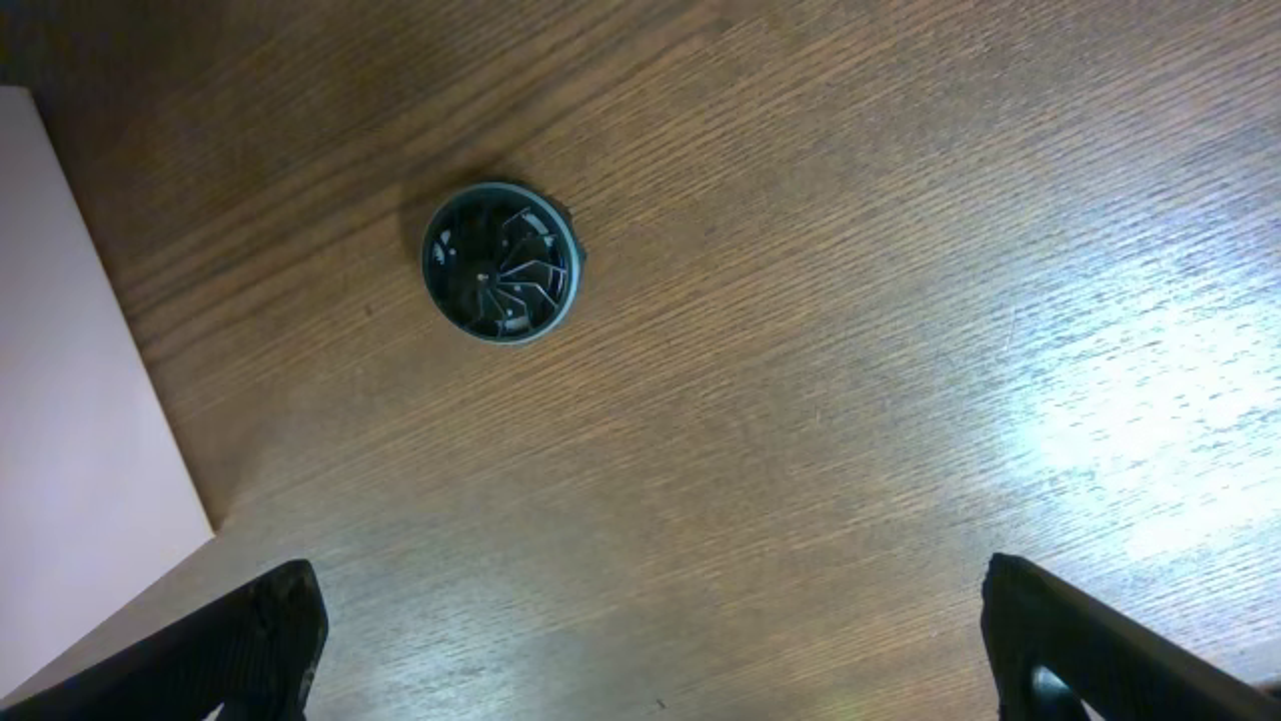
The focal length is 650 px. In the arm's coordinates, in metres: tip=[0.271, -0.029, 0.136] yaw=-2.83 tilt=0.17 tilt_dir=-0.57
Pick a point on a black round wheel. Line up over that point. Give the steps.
Black round wheel: pixel (501, 243)
Where the gripper would land: (680, 336)
Gap right in the image ≈ -0.057 m
Gap up in the image ≈ 0.035 m
Image right, in the arm's axes = (cos(yaw), sin(yaw)) = (cos(-2.83), sin(-2.83)) = (-0.952, -0.307)
Image up, in the arm's axes = (-sin(yaw), cos(yaw)) = (0.307, -0.952)
Move = gap right × image right + gap up × image up = -0.057 × (-0.952, -0.307) + 0.035 × (0.307, -0.952) = (0.065, -0.016) m
Goal = tip + move = (0.271, -0.029) + (0.065, -0.016) = (0.336, -0.045) m
Distance to move = √(0.065² + (-0.016)²) = 0.067 m
Lined up already (within 0.02 m)? 0.067 ≥ 0.02, so no
